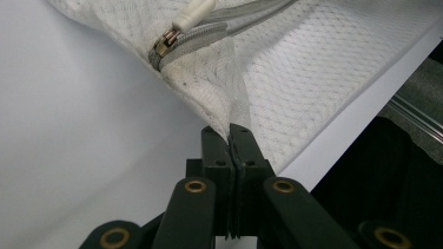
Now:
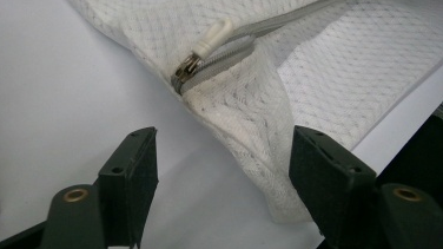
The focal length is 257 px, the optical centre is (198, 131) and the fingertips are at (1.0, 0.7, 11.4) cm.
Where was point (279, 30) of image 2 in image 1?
[243, 32]
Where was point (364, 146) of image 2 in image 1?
[311, 149]
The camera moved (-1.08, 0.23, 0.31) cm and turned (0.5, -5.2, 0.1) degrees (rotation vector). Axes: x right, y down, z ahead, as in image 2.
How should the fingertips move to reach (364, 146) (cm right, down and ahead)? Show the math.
Same point in image 1: (311, 149)
Lens distortion: small
With the camera's turn undone = (311, 149) rotated by (-0.5, 5.2, -0.1) degrees = (340, 152)
Shift in x = 340 - 364 = -24 px
Pixels from centre = 340 - 198 = 142 px
Depth = (focal length * move right - pixels from centre * move ahead) / shift = (257 * (-1.08) - 142 * 0.31) / (-24) = (-277.56 - 44.02) / (-24) = -321.58 / (-24) = 13.4 cm
Right of the camera = (x - centre x) * depth / focal length = (364 - 198) * 13.4 / 257 = 8.7 cm
Down from the camera = (y - centre y) * depth / focal length = (146 - 131) * 13.4 / 257 = 0.8 cm
Offset = (right, down, depth) - fingertips = (8.7, 0.8, 13.4) - (1.0, 0.7, 11.4) = (7.7, 0.1, 2.0) cm
Would closing now pinch that exact spot? no
